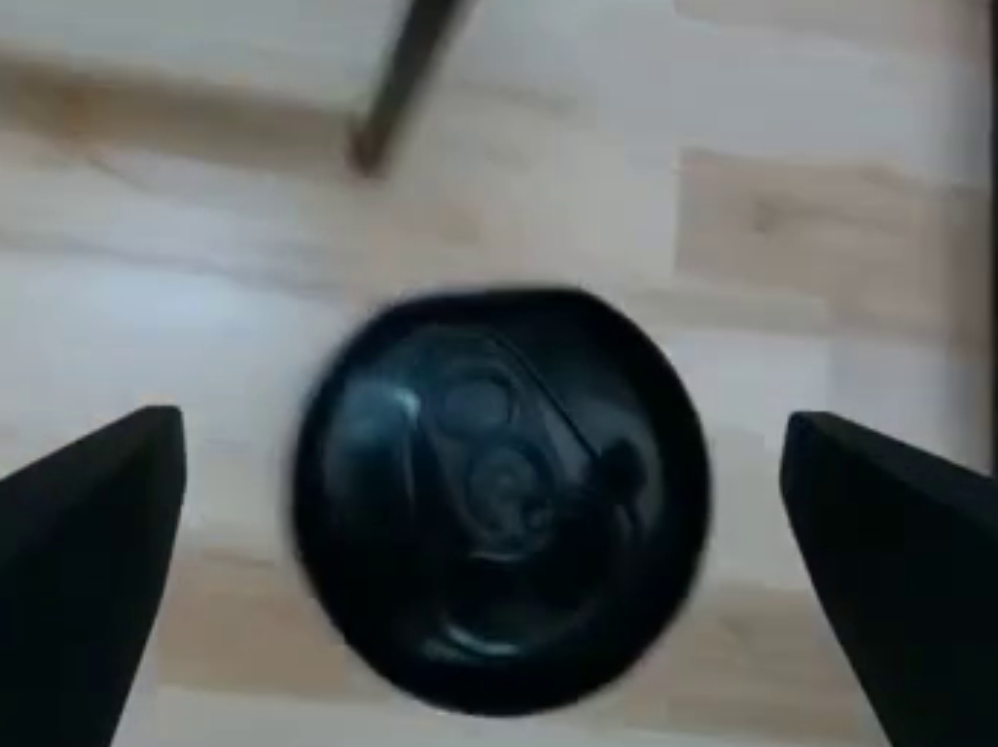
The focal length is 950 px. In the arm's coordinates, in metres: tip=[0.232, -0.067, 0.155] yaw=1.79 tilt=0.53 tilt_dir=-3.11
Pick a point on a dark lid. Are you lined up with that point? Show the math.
Dark lid: at (503, 456)
Spot straight below the gripper: (480, 449)
Error right in the image: about 0.003 m
Error up in the image: about -0.001 m
Image right, in the arm's axes = (cos(yaw), sin(yaw)) = (cos(1.79), sin(1.79)) = (-0.217, 0.976)
Image up, in the arm's axes = (-sin(yaw), cos(yaw)) = (-0.976, -0.217)
Move = error right * image right + error up * image up = 0.003 * (-0.217, 0.976) + (-0.001) * (-0.976, -0.217) = (0.000, 0.003) m
New position = tip + move = (0.232, -0.067) + (0.000, 0.003) = (0.232, -0.064) m
Distance to move = sqrt(0.000^2 + 0.003^2) = 0.003 m
Lined up (within 0.02 m)? 0.003 < 0.02, so yes
